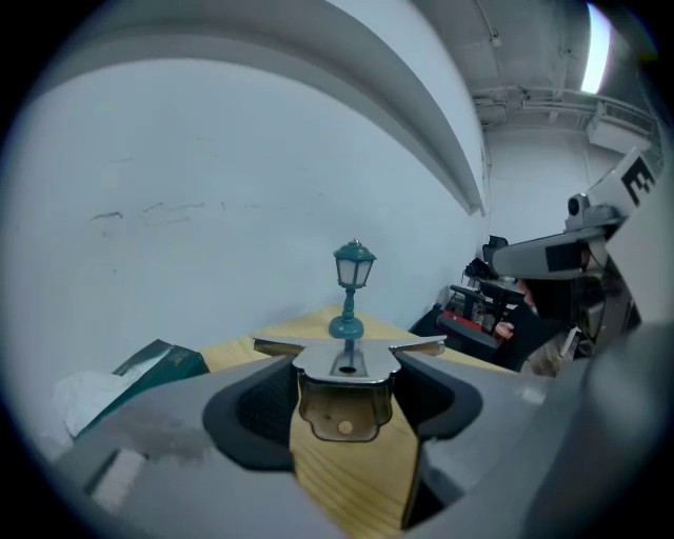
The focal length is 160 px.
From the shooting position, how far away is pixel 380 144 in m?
0.448

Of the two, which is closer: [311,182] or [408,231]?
[311,182]

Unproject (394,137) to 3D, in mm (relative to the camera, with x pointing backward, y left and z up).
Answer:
(-482, -208, 518)

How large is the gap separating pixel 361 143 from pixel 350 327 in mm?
513

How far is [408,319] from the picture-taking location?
2.858 feet

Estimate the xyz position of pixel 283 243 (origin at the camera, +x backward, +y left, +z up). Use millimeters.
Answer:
(-344, 126, 65)

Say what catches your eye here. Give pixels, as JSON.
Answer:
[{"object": "bracket", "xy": [340, 405]}]

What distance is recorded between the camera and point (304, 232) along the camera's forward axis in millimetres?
370

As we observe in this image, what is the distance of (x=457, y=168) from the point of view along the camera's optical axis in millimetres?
827

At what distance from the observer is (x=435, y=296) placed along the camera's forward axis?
112.6 centimetres

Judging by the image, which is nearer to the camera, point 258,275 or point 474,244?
point 258,275

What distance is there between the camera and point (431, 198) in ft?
2.504

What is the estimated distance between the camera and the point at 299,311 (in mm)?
408

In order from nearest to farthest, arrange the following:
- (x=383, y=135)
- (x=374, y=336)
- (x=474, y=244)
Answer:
(x=374, y=336) → (x=383, y=135) → (x=474, y=244)

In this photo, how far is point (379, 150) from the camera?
0.451 metres

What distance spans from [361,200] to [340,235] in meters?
0.133

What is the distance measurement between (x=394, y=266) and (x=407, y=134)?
587 mm

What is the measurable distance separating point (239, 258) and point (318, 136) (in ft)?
1.129
